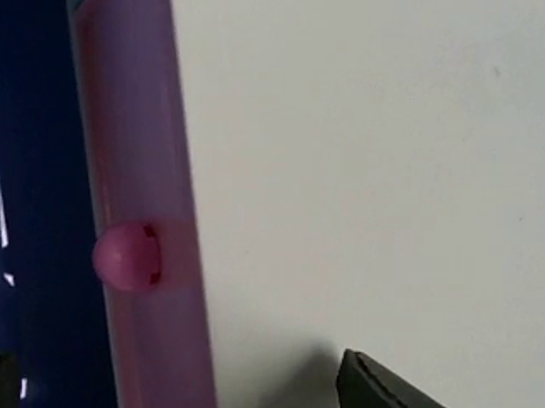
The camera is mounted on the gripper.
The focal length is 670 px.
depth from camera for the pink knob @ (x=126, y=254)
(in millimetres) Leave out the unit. 162
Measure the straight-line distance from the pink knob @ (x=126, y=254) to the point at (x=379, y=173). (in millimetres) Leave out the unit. 64
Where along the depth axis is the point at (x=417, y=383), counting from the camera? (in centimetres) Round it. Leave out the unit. 16
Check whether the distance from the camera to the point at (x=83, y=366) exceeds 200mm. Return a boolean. true
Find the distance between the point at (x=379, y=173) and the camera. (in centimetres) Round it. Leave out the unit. 16
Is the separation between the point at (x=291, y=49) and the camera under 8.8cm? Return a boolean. false
